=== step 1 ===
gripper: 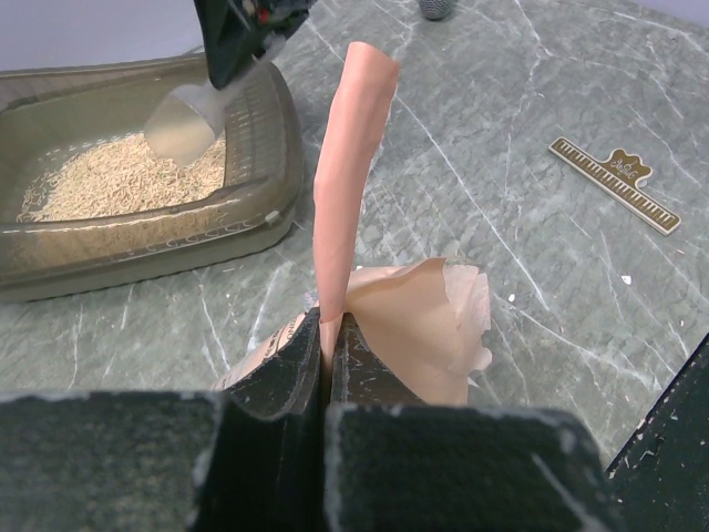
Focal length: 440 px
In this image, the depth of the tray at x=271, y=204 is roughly 0.382 meters.
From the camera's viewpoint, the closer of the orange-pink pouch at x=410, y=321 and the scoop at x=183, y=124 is the orange-pink pouch.
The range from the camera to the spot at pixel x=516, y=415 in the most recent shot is 0.034 meters.
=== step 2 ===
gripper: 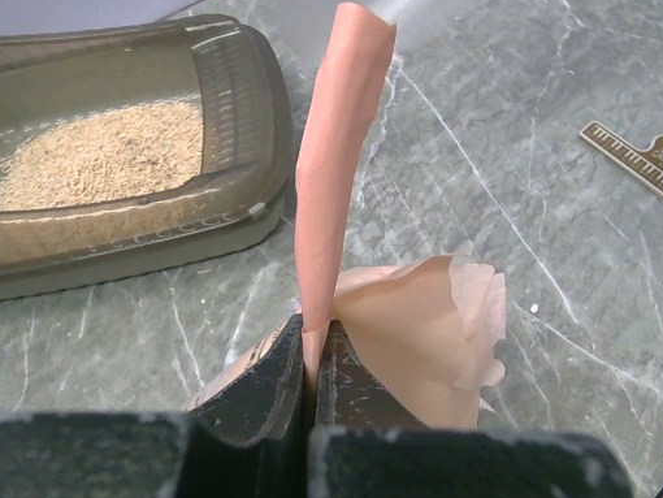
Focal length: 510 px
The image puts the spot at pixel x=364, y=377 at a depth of 0.097 meters.
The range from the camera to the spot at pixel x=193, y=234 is 0.386 meters.
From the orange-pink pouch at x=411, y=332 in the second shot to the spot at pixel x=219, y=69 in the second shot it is 0.386 meters.
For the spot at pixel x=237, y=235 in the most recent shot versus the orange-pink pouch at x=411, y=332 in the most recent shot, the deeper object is the spot at pixel x=237, y=235 in the most recent shot.
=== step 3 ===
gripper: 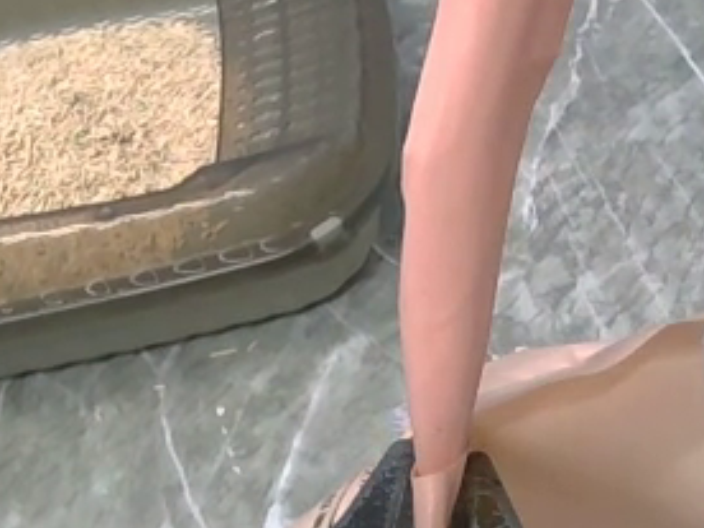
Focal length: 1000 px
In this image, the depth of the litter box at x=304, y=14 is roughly 0.456 meters.
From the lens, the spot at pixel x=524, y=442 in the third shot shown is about 0.148 meters away.
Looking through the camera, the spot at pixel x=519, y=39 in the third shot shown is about 0.101 meters away.
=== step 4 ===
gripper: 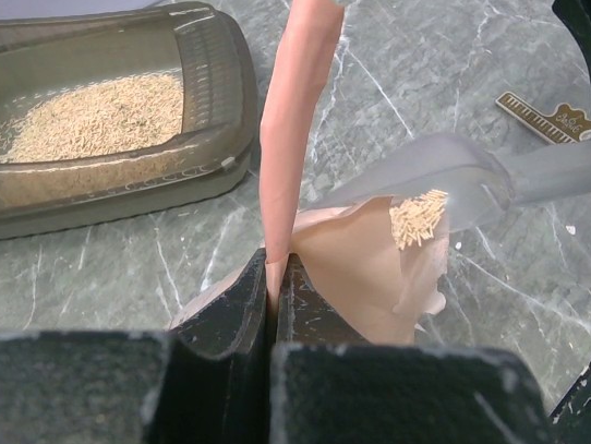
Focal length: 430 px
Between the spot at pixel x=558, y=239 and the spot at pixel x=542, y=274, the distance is 0.042 meters.
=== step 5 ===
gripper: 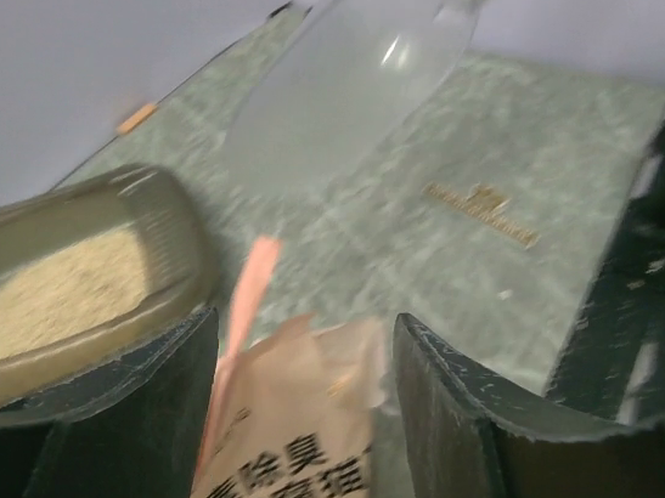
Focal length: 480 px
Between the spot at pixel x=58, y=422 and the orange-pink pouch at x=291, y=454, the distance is 0.228 meters.
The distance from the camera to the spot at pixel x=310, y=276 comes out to 0.560 meters.
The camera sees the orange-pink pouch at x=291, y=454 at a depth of 0.269 meters.
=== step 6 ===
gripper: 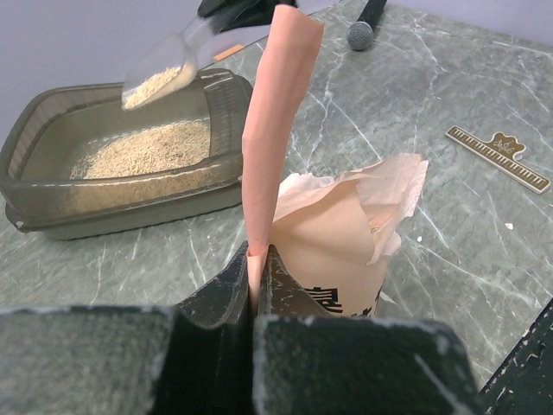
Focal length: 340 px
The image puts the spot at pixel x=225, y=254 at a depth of 0.427 meters.
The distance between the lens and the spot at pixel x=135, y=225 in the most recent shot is 0.455 meters.
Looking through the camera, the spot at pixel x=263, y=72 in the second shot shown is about 0.460 meters away.
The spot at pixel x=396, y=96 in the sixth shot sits 0.581 meters from the camera.
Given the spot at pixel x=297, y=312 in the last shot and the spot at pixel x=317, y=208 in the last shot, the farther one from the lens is the spot at pixel x=317, y=208 in the last shot.
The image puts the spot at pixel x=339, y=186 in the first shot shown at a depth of 0.101 meters.
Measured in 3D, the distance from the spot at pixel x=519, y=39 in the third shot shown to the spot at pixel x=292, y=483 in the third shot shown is 0.322 meters.
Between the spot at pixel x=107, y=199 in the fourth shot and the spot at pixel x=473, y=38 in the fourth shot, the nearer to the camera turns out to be the spot at pixel x=107, y=199 in the fourth shot.
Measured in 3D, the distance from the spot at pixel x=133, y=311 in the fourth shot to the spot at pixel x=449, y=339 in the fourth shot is 0.276 meters.
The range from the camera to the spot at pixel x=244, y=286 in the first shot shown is 0.420 meters.
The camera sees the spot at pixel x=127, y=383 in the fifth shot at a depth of 0.086 meters.
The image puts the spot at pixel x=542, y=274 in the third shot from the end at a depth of 0.373 meters.
